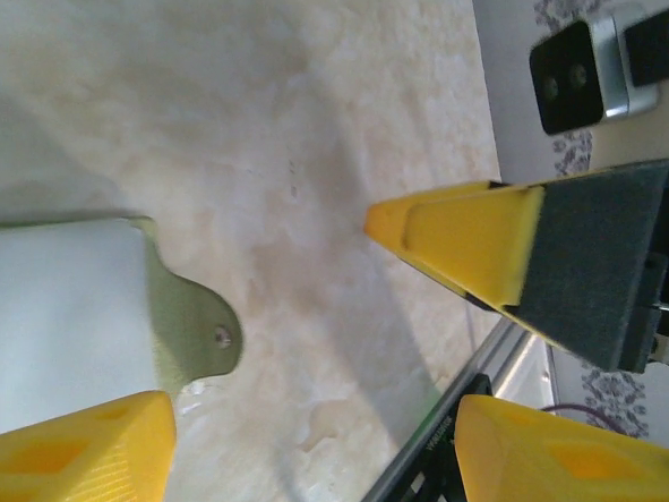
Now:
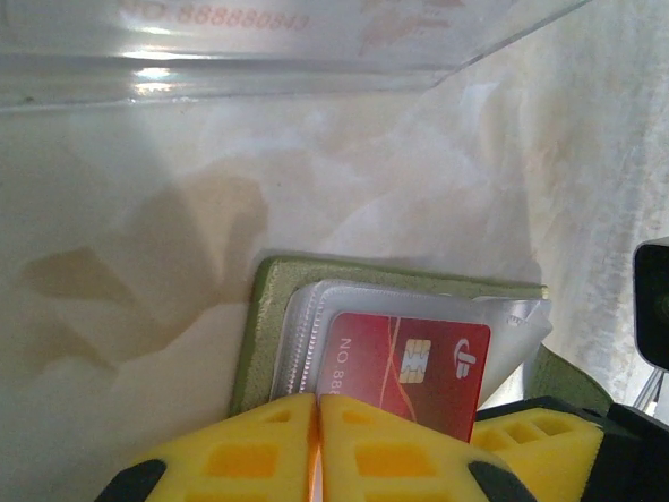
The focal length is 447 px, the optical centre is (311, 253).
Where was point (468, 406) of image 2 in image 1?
moved
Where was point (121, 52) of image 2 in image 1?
out of view
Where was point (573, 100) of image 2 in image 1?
[93, 42]
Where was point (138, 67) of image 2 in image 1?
out of view
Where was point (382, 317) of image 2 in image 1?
out of view
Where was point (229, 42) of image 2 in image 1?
out of view
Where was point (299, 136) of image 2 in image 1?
out of view
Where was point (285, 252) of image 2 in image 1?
out of view
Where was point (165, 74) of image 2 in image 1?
out of view
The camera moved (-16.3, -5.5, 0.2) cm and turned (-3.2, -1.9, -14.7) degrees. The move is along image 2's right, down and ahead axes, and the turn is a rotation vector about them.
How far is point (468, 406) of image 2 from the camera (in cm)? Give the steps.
Match in image 1: it moved, so can't triangulate
Depth by eye ~ 12.3 cm
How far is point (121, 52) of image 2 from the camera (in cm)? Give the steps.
Match in image 1: out of view, so can't triangulate
Depth by eye ~ 6.0 cm
